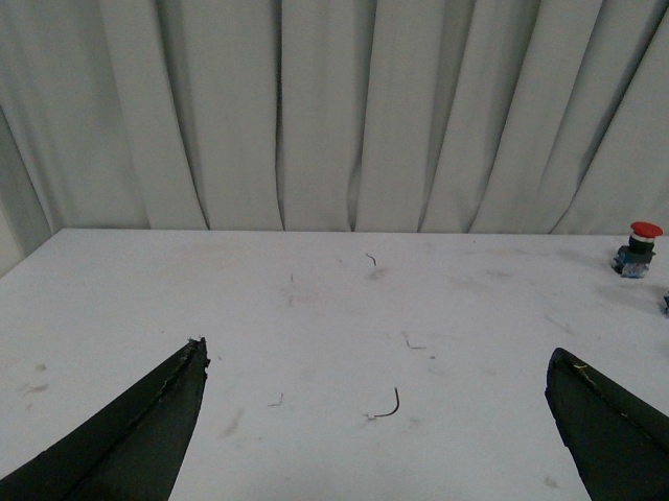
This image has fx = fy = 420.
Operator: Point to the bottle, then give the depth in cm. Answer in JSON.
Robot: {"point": null, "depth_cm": null}
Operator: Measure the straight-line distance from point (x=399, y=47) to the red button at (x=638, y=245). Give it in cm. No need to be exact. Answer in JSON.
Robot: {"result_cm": 43}
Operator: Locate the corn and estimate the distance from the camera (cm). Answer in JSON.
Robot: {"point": null, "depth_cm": null}
